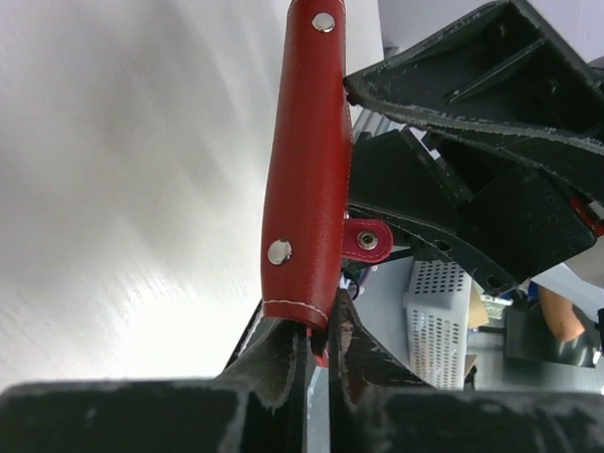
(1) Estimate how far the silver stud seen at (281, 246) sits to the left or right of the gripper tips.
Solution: left 0.009 metres
